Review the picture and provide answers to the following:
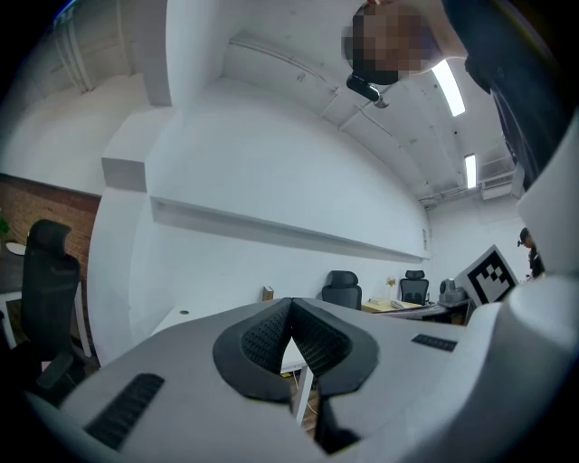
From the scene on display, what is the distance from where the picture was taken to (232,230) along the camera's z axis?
990mm

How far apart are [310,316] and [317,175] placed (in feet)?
4.307

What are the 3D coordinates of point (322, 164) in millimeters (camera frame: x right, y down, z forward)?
(330, -690, 1296)

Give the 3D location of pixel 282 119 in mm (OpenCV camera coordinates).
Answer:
(-77, -1140, 1164)

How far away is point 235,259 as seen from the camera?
0.971 metres

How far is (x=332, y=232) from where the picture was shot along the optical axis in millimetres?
1213

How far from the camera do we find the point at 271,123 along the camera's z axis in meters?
1.099

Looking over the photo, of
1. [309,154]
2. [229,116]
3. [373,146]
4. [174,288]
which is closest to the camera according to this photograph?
[174,288]

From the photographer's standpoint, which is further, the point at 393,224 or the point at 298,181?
the point at 393,224

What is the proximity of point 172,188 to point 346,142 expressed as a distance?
79.14 inches

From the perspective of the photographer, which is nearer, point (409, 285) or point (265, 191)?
point (265, 191)

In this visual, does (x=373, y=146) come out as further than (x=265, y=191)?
Yes

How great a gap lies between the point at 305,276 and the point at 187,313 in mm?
973

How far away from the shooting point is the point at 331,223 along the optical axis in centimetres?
122.2

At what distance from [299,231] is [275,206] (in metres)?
0.363

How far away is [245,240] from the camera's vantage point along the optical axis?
1025 mm

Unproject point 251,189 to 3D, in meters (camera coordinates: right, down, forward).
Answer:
(-0.275, -0.301, 0.936)

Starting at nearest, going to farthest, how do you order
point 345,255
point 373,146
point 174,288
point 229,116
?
point 174,288, point 229,116, point 345,255, point 373,146

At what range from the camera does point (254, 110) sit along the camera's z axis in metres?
1.037

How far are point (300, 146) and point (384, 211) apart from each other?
57.58 inches

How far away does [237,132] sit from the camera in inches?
36.96

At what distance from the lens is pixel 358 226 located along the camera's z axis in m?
1.401

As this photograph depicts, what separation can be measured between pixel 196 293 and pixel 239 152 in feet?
3.566
